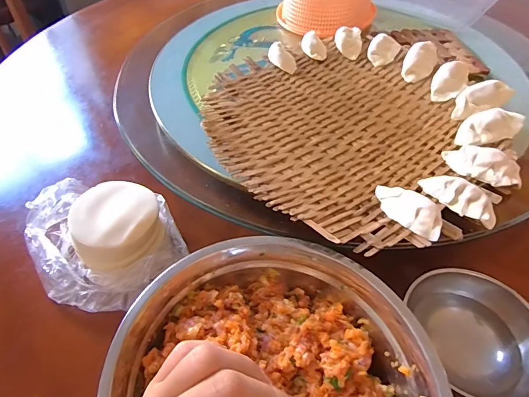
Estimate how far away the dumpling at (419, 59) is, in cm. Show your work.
Endpoints: (418, 42), (418, 81)
Actual size: about 5.5 cm
Apparent size = 81 - 42 = 39 px
Focal length: about 370 px
Distance from the camera = focal length * actual size / apparent size = 370 * 5.5 / 39 = 52.2 cm
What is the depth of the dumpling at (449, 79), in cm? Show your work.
Endpoints: (448, 61), (448, 100)
Actual size: about 5.1 cm
Apparent size = 100 - 61 = 39 px
Distance from the camera = focal length * actual size / apparent size = 370 * 5.1 / 39 = 48.4 cm
